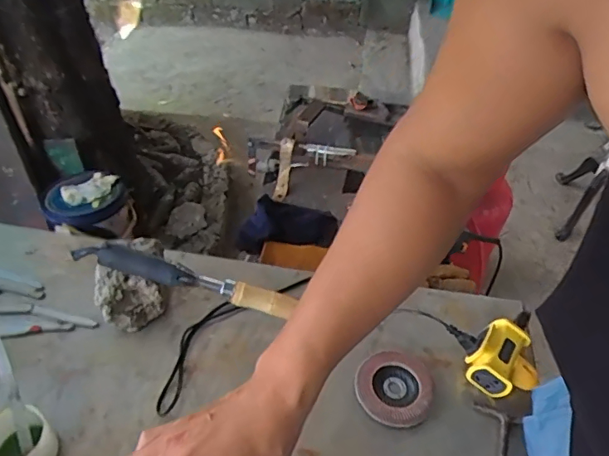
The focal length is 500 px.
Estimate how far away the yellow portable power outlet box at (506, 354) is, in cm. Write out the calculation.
Endpoints: (501, 318), (501, 398)
Actual size ≈ 9.9 cm
Apparent size = 398 - 318 = 80 px
Distance = focal length × actual size / apparent size = 500 × 9.9 / 80 = 61.9 cm
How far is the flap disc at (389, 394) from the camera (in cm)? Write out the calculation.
Endpoints: (354, 389), (433, 389)
Actual size ≈ 9.6 cm
Apparent size = 433 - 354 = 79 px
Distance = focal length × actual size / apparent size = 500 × 9.6 / 79 = 60.8 cm
